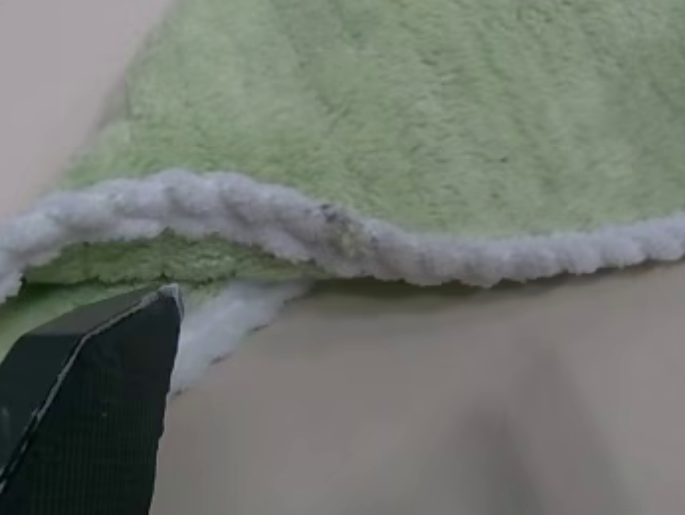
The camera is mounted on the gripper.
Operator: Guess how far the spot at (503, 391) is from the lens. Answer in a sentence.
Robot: The spot at (503, 391) appears at a camera distance of 5.4 inches.
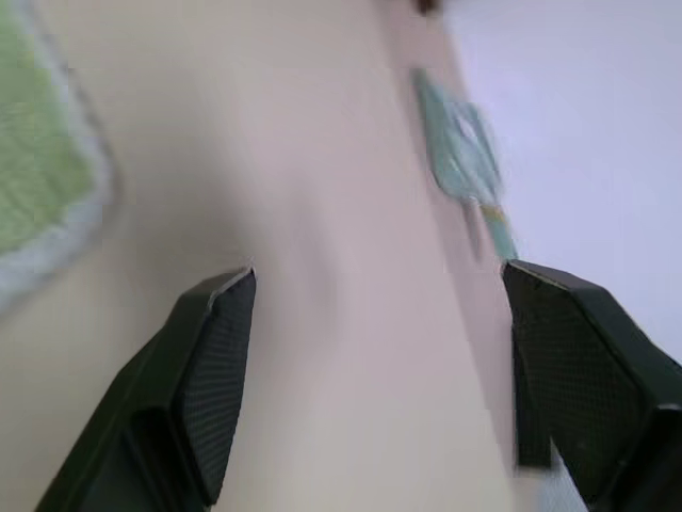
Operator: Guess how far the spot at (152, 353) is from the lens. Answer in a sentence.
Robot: The spot at (152, 353) appears at a camera distance of 2.5 inches.
